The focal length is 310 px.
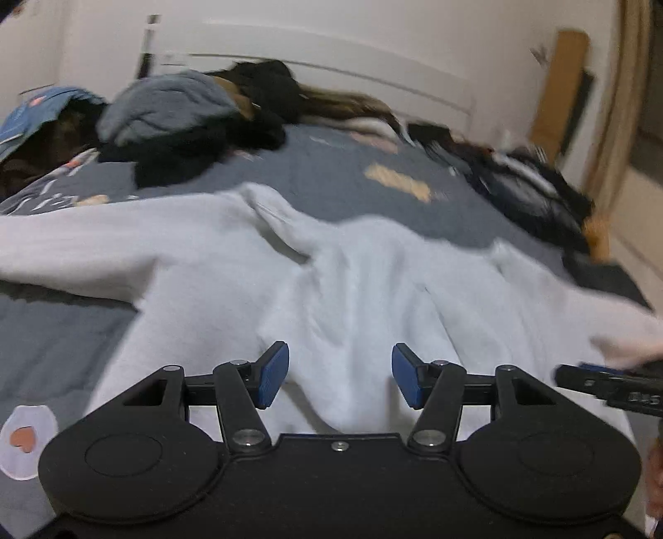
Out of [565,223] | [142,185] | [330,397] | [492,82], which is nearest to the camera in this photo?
[330,397]

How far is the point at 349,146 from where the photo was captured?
1.079 metres

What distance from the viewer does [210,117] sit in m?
0.587

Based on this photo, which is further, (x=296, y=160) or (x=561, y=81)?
(x=561, y=81)

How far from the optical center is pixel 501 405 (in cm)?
7.0

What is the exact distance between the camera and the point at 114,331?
21.9 centimetres

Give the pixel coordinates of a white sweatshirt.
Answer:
[332, 282]

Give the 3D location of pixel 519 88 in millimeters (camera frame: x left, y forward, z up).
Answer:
(-1260, 1627, 1301)

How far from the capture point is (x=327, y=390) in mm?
202

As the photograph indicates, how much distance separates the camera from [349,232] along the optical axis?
13.28 inches

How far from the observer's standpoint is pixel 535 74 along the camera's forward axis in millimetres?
1566

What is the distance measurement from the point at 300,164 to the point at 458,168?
2.444 ft

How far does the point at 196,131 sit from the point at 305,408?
623mm

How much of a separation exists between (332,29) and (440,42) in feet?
2.199

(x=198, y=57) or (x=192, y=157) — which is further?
(x=198, y=57)

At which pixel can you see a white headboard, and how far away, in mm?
(373,79), 1524 mm

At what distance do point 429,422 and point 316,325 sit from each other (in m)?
0.181

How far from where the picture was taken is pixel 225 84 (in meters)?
0.674

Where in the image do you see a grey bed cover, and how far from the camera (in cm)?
[340,174], 75.8 cm

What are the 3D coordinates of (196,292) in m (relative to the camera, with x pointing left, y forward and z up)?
(0.120, 0.238, -0.017)
